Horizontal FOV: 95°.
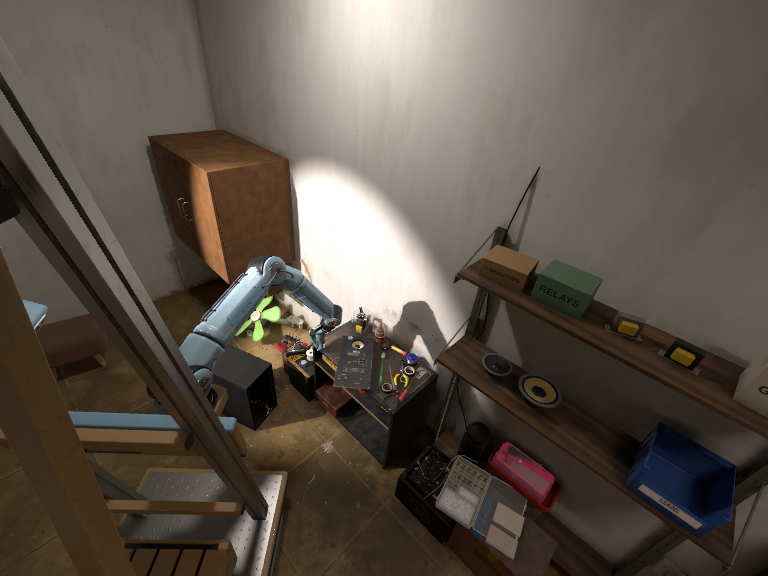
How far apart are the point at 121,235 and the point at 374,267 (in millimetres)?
1654

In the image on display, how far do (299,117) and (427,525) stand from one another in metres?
1.873

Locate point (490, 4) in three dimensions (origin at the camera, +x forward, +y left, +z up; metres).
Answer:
(0.916, -0.278, 0.741)

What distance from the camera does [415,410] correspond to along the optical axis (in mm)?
1577

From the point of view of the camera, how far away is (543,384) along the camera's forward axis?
1.119 m

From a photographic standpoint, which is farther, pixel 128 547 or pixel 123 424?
pixel 128 547

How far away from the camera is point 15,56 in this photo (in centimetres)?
154.0

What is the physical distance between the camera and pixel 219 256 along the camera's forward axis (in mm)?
1841

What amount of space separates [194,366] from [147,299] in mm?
508

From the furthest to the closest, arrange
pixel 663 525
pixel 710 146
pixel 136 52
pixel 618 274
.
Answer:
pixel 136 52, pixel 663 525, pixel 618 274, pixel 710 146

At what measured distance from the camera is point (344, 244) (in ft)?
5.757

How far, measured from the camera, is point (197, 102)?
211.8cm

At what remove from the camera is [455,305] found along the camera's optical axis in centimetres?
139.0

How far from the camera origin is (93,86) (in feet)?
5.777

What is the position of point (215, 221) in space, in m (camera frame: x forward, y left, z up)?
(1.693, 0.814, 0.321)

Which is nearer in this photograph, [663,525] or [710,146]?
[710,146]

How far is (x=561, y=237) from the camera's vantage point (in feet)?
3.312

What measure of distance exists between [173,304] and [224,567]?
1.867 m

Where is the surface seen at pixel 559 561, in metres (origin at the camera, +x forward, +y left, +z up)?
(1.311, -0.656, -1.022)

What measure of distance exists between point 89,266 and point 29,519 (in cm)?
171.8

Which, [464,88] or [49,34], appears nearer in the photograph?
[464,88]

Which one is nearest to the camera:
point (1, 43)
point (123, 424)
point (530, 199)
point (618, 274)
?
point (1, 43)

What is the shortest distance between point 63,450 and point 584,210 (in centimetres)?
111.4
